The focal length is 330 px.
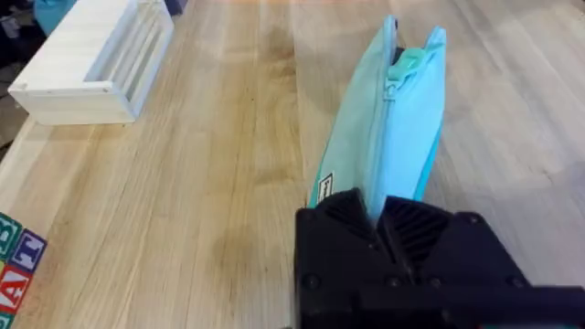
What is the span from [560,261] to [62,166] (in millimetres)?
447

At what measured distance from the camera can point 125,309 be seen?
25.1cm

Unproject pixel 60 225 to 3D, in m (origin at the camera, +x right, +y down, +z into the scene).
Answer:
(-0.206, 0.052, 0.299)

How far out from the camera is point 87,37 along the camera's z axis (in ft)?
1.25

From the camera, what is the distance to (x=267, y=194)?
0.982 feet

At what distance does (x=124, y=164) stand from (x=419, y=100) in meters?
0.28

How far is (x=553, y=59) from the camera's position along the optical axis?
372 mm

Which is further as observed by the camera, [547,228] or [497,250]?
[547,228]

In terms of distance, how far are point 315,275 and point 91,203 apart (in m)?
0.28

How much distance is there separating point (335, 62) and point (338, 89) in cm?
4.7

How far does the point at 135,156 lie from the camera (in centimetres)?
33.9

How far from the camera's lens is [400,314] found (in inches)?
3.63

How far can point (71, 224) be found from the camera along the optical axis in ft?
0.98

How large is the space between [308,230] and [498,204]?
0.22 meters

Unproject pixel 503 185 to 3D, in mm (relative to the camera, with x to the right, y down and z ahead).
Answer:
(182, 16, 285)

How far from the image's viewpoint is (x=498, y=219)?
0.27m

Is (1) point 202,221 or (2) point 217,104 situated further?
(2) point 217,104

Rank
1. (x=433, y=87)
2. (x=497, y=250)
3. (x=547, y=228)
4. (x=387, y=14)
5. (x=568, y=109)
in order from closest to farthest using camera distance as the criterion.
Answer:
1. (x=497, y=250)
2. (x=433, y=87)
3. (x=547, y=228)
4. (x=568, y=109)
5. (x=387, y=14)

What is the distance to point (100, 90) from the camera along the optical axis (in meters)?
0.33

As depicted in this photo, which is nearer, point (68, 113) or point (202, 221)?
point (202, 221)

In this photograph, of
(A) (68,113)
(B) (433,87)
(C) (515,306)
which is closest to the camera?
(C) (515,306)

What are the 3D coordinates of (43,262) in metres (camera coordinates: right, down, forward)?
(-0.207, 0.080, 0.279)

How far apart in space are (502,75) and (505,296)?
34.7 cm
